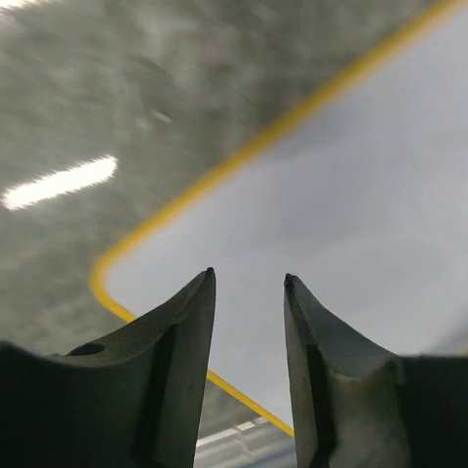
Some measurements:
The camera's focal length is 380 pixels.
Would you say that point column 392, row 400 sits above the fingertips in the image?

No.

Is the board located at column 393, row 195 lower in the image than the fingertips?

No.

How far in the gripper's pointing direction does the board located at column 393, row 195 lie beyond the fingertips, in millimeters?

Roughly 93 mm ahead of the tips.

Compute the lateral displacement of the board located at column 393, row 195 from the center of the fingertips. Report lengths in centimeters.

8.6 cm right.

